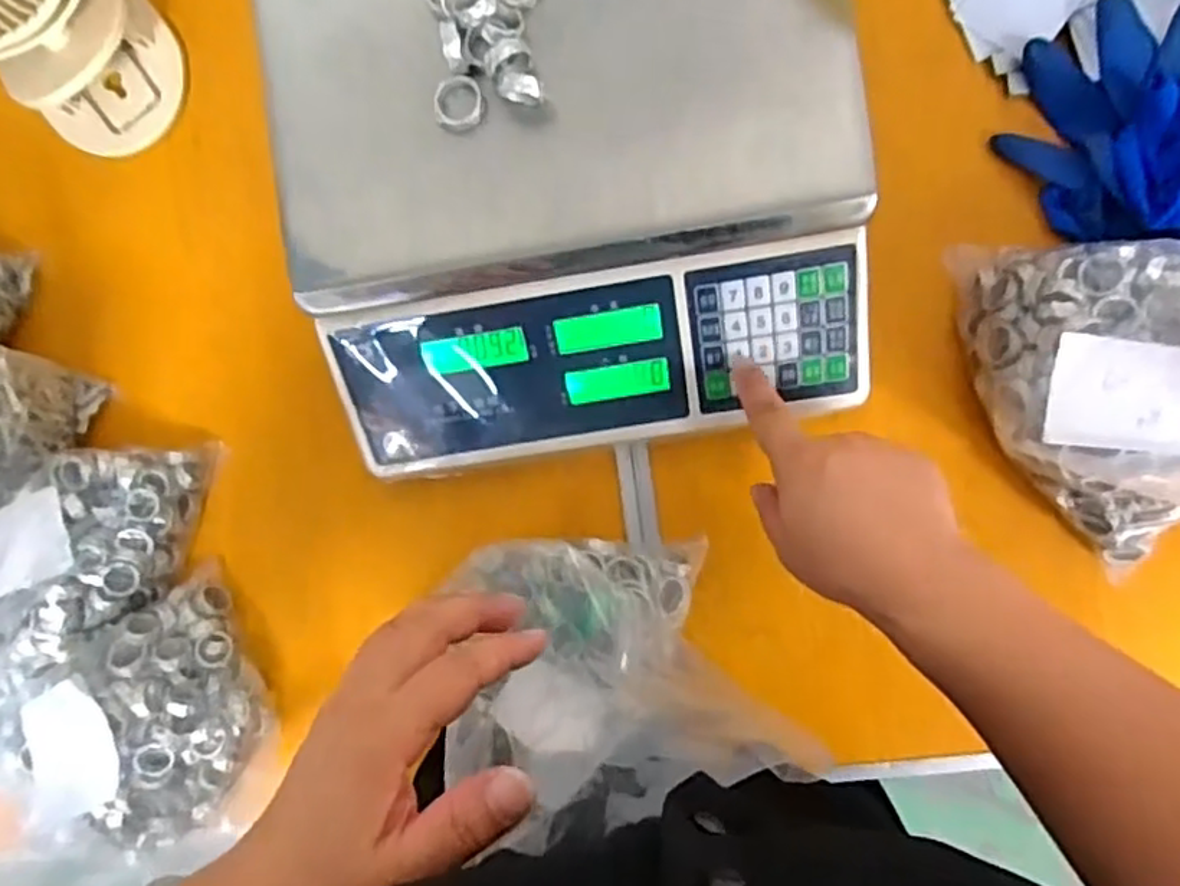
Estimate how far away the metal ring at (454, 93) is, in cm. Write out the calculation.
Endpoints: (459, 73), (459, 133)
True size ≈ 2.9 cm
Size in the image = 133 - 73 = 60 px
Focal length ≈ 810 px
Depth = focal length · true size / size in the image = 810 · 2.9 / 60 = 39.1 cm
